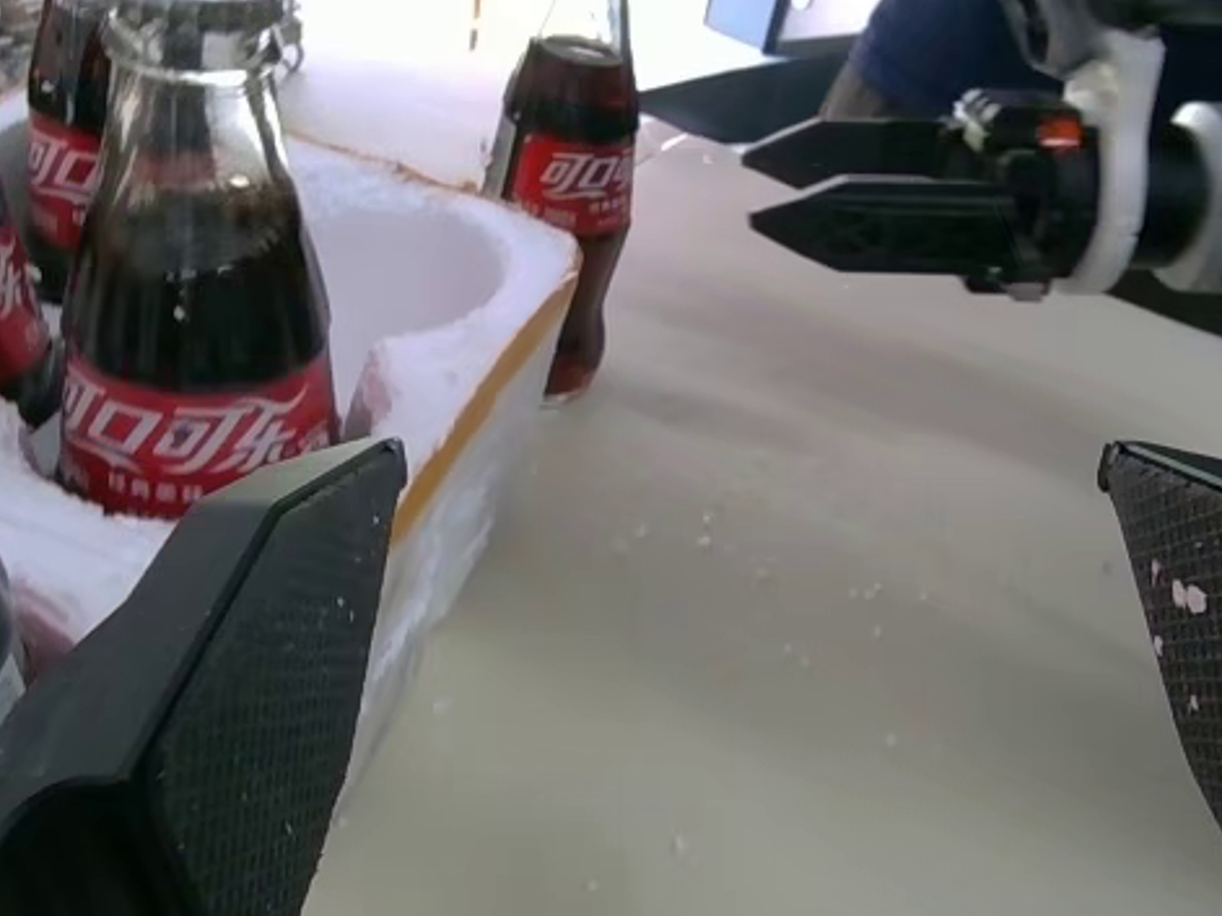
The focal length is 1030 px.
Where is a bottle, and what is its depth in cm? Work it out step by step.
Pixel: (198, 289)
Edges: (84, 227), (310, 235)
Apparent size = √((310 - 84)² + (235 - 227)²) = 226 px
Actual size ≈ 4.1 cm
Distance from the camera = focal length × actual size / apparent size = 1030 × 4.1 / 226 = 18.7 cm
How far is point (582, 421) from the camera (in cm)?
41.0
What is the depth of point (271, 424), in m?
0.204
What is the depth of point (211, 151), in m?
0.182
